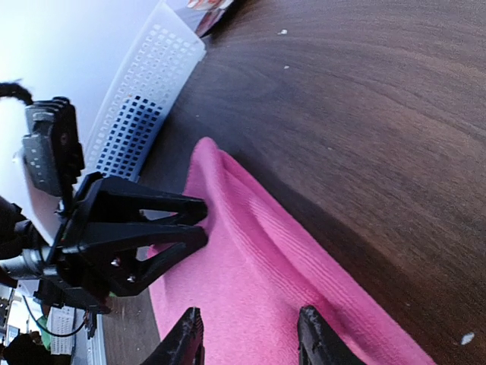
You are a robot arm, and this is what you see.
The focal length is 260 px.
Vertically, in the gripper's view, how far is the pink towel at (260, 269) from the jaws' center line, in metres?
up: 0.004 meters

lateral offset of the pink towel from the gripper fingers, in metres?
right: 0.005 meters

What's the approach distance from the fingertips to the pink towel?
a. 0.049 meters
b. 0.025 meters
b.

